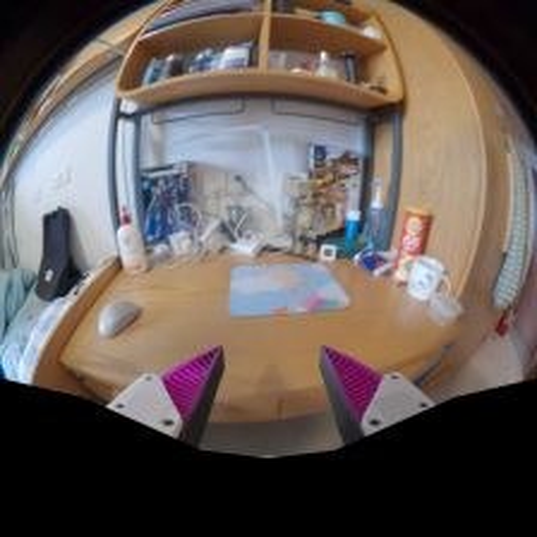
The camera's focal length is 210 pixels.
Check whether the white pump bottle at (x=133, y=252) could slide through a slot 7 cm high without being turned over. no
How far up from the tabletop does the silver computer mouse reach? approx. 3.4 cm
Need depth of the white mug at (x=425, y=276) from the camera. approx. 39.9 cm
